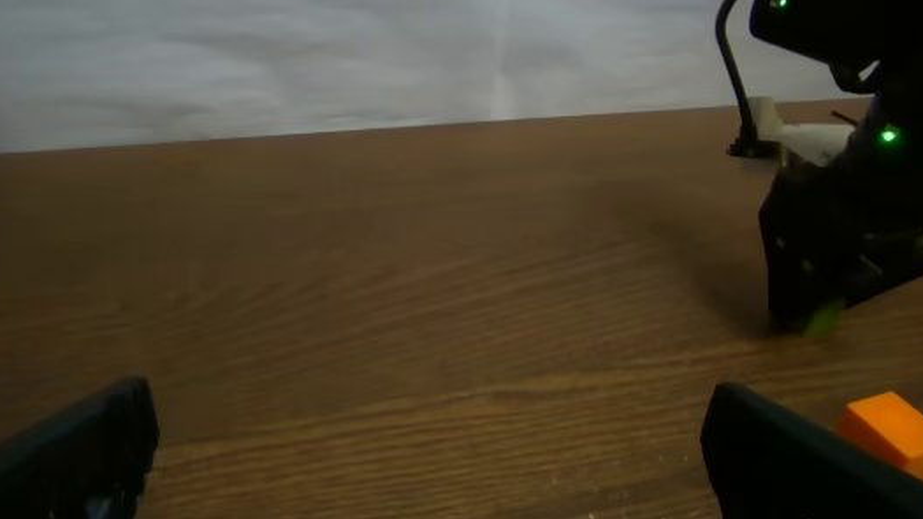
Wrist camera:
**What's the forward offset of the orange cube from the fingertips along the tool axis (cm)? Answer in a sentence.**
Along the gripper's pointing direction, the orange cube lies ahead of the fingertips by 10.3 centimeters.

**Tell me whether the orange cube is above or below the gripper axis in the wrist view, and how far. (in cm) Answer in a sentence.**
In the eye-in-hand camera, the up/down gap between the gripper's aim and the orange cube is 10.5 centimeters down.

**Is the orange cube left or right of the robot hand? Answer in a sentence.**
To bring the tool in line with the orange cube, nudge it right.

